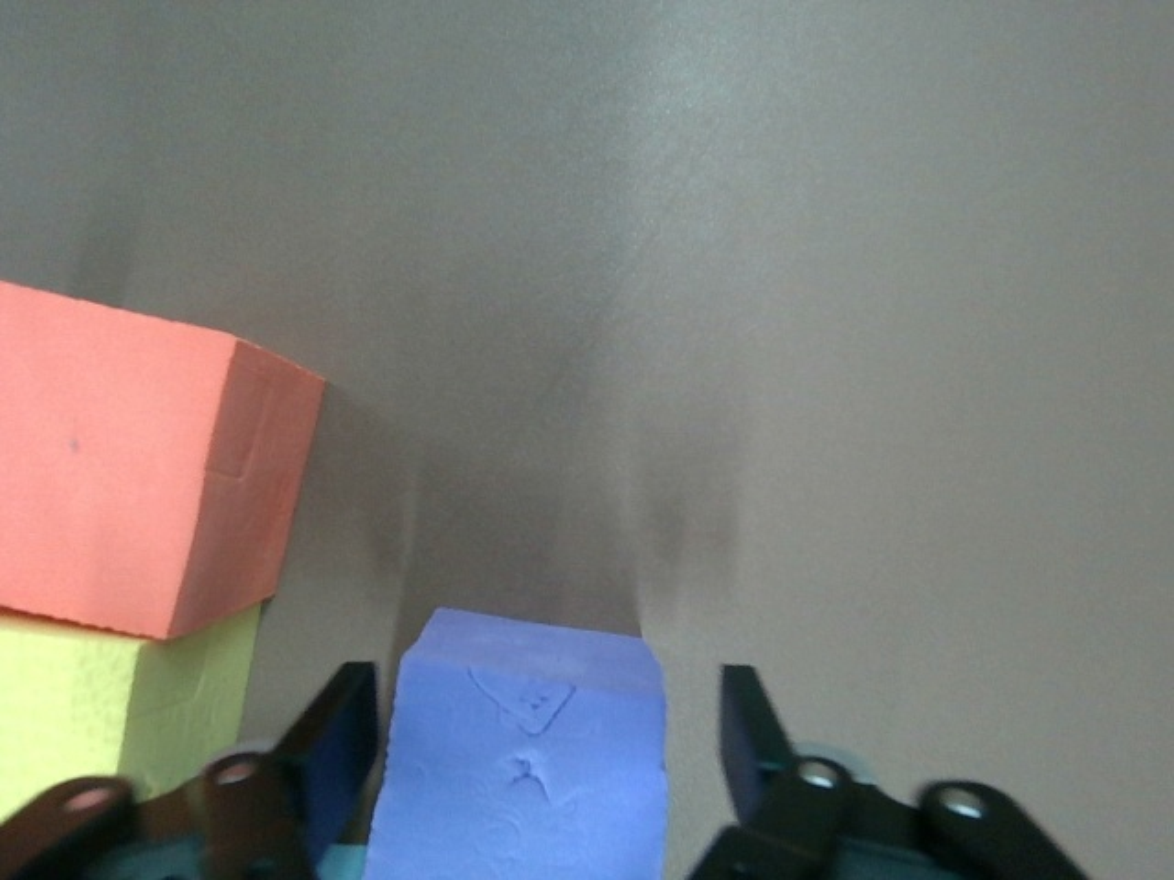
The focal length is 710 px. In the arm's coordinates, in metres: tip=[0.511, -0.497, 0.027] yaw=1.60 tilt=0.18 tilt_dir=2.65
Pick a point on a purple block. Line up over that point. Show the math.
Purple block: at (523, 752)
Going straight down, the gripper lands at: (548, 716)
Offset right in the picture ≈ -0.006 m
Offset up in the picture ≈ -0.001 m
Picture right, in the arm's axes = (cos(yaw), sin(yaw)) = (cos(1.60), sin(1.60)) = (-0.029, 1.000)
Picture up, in the arm's axes = (-sin(yaw), cos(yaw)) = (-1.000, -0.029)
Move = offset right × picture right + offset up × picture up = -0.006 × (-0.029, 1.000) + (-0.001) × (-1.000, -0.029) = (0.001, -0.006) m
Target = tip + move = (0.511, -0.497) + (0.001, -0.006) = (0.512, -0.503) m
Distance to move = √(0.001² + (-0.006)²) = 0.006 m
Lined up before moving (within 0.02 m)? 0.006 < 0.02, so yes
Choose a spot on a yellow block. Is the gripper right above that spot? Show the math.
Yellow block: at (110, 704)
Going straight down, the gripper lands at: (548, 716)
Offset right in the picture ≈ -0.084 m
Offset up in the picture ≈ 0.012 m
Picture right, in the arm's axes = (cos(yaw), sin(yaw)) = (cos(1.60), sin(1.60)) = (-0.029, 1.000)
Picture up, in the arm's axes = (-sin(yaw), cos(yaw)) = (-1.000, -0.029)
Move = offset right × picture right + offset up × picture up = -0.084 × (-0.029, 1.000) + 0.012 × (-1.000, -0.029) = (-0.010, -0.084) m
Target = tip + move = (0.511, -0.497) + (-0.010, -0.084) = (0.501, -0.581) m
Distance to move = √((-0.010)² + (-0.084)²) = 0.085 m
Lined up (within 0.02 m)? 0.085 ≥ 0.02, so no
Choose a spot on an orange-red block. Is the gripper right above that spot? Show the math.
Orange-red block: at (129, 461)
Going straight down, the gripper lands at: (548, 716)
Offset right in the picture ≈ -0.080 m
Offset up in the picture ≈ 0.058 m
Picture right, in the arm's axes = (cos(yaw), sin(yaw)) = (cos(1.60), sin(1.60)) = (-0.029, 1.000)
Picture up, in the arm's axes = (-sin(yaw), cos(yaw)) = (-1.000, -0.029)
Move = offset right × picture right + offset up × picture up = -0.080 × (-0.029, 1.000) + 0.058 × (-1.000, -0.029) = (-0.056, -0.082) m
Target = tip + move = (0.511, -0.497) + (-0.056, -0.082) = (0.455, -0.579) m
Distance to move = √((-0.056)² + (-0.082)²) = 0.099 m
Lined up (within 0.02 m)? 0.099 ≥ 0.02, so no
